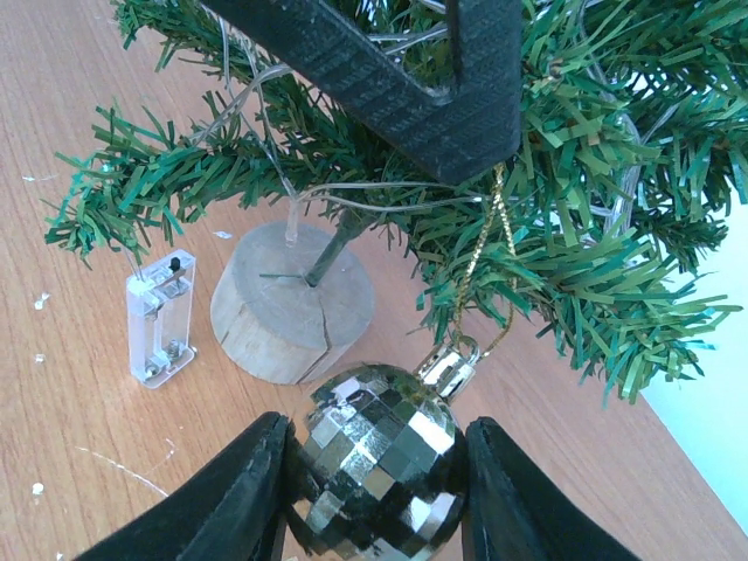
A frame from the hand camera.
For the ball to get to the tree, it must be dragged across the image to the right.
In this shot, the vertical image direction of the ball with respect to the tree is down.
